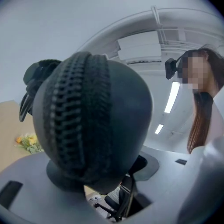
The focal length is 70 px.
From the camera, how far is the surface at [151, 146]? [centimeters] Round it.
359 centimeters
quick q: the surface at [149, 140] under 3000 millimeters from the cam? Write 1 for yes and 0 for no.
0
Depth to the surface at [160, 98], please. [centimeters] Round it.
227 centimeters
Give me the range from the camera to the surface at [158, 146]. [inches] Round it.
134 inches
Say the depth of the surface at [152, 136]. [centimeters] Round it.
412 centimeters
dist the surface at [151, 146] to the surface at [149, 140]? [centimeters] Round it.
79 centimeters
